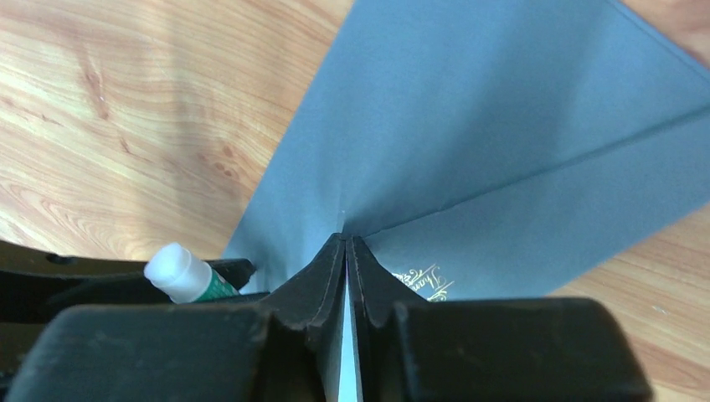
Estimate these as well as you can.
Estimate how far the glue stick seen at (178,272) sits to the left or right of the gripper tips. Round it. 6 centimeters left.
